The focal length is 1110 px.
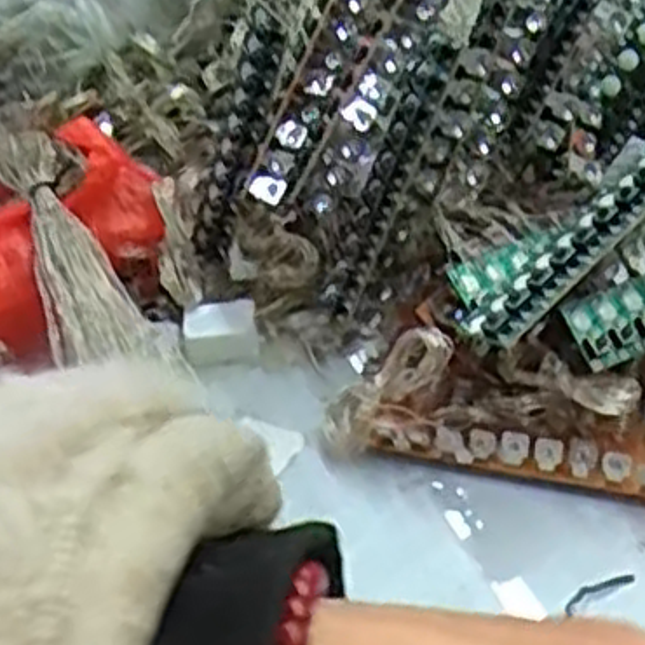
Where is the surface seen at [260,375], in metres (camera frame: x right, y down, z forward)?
(-0.021, 0.018, 0.378)

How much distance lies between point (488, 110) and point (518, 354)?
74 millimetres

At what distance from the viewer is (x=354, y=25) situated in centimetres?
35.3

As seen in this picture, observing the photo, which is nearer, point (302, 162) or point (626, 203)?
point (626, 203)

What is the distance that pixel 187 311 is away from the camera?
0.383 meters

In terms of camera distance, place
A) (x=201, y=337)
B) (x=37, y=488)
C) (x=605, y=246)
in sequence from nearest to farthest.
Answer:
(x=37, y=488), (x=605, y=246), (x=201, y=337)

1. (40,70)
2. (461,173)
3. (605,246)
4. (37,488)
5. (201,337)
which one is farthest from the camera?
(40,70)

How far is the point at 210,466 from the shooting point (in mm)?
201

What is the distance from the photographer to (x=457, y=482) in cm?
32.9

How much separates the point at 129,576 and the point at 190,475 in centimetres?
2.8

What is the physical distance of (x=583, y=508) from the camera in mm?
318

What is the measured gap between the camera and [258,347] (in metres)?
0.382

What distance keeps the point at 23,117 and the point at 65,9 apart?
0.072m

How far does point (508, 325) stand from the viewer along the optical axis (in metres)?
0.297

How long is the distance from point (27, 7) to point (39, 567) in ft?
1.191

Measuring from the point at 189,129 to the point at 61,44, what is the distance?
0.232 ft

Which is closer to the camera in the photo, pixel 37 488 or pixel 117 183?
pixel 37 488

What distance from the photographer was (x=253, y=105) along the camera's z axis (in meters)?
0.365

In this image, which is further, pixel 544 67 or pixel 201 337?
pixel 201 337

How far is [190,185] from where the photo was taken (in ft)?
1.335

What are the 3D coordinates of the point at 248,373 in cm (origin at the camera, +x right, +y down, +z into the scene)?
(-2.5, 1.7, 37.8)

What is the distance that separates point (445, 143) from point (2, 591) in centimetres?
21.7

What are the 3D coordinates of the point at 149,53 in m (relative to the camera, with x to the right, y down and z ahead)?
(-0.072, -0.112, 0.461)
